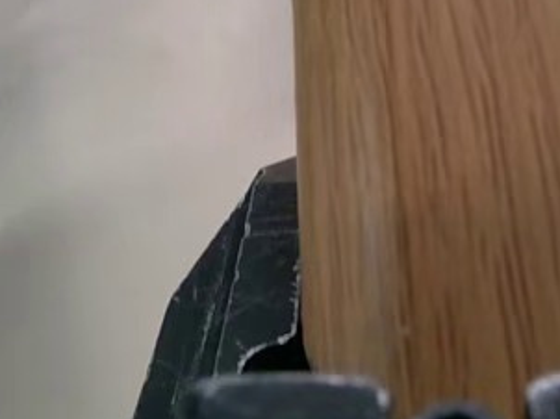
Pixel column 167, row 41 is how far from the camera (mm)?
about 305 millimeters

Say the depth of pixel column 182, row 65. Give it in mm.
about 294 millimeters

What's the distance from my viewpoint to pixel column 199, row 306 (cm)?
about 7.1 centimeters

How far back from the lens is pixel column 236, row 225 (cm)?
about 7.7 centimeters

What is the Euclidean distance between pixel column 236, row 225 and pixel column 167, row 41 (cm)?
about 24.3 centimeters

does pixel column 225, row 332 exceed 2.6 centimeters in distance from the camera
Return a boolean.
true

